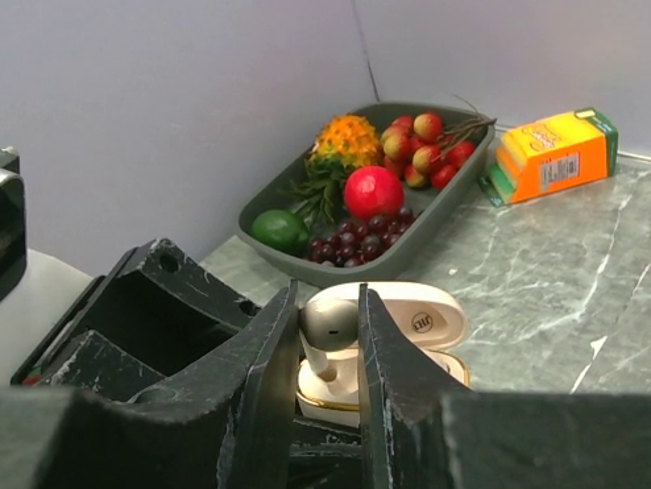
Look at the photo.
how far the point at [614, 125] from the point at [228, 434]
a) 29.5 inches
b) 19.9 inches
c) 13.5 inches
a) 29.5 inches
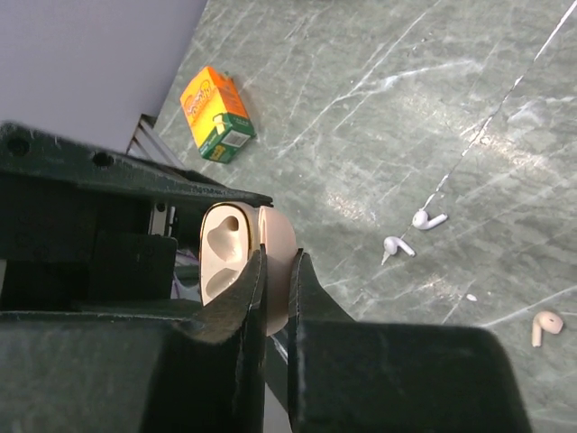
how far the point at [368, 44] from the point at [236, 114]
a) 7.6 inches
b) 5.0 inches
a) 7.6 inches
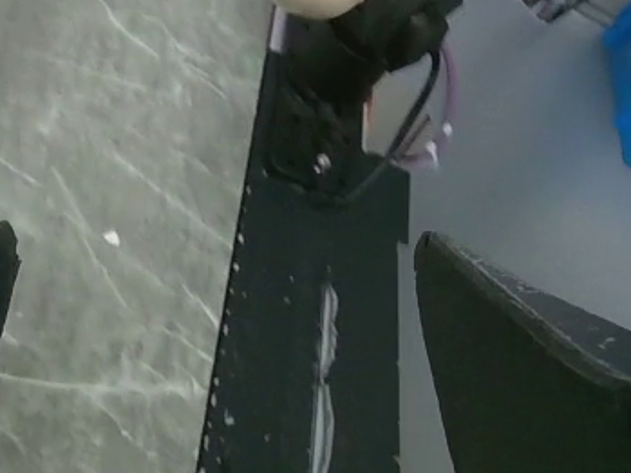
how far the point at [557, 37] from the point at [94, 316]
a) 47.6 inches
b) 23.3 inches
b) 23.3 inches
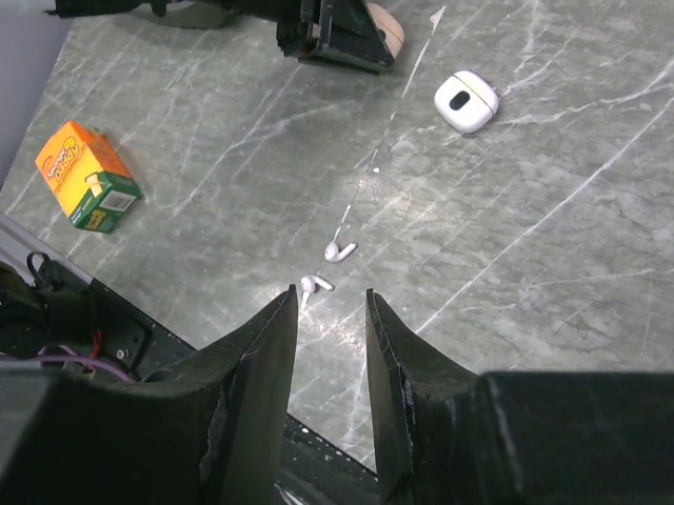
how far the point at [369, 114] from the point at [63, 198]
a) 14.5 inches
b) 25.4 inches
a) 14.5 inches
